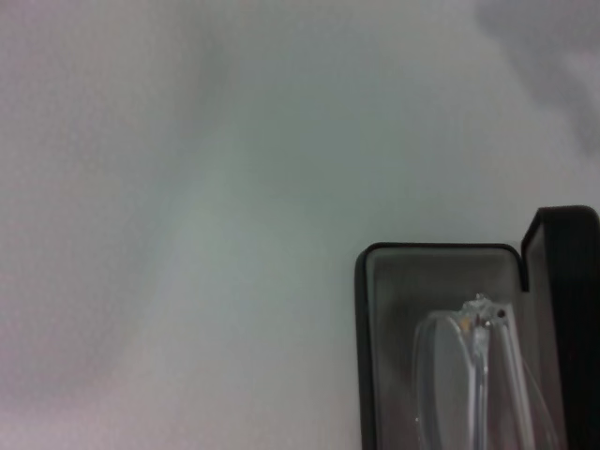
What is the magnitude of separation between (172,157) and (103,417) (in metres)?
0.111

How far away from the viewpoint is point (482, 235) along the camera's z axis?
0.909ft

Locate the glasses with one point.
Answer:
(450, 376)

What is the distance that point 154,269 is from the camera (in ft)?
0.793

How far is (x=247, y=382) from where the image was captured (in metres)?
0.238

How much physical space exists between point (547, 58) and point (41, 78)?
25.2cm

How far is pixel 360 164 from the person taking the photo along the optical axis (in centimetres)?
27.3

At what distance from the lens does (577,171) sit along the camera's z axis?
0.294 m

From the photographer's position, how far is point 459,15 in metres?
0.304

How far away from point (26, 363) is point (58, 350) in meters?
0.012

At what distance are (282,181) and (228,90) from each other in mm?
50

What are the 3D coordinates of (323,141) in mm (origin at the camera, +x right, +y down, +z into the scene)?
(8, -41, 272)

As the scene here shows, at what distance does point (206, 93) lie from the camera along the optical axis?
0.265 m

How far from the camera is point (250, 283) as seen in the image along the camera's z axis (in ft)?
0.816

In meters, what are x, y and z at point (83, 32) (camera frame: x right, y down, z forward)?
(-0.101, -0.088, 0.260)
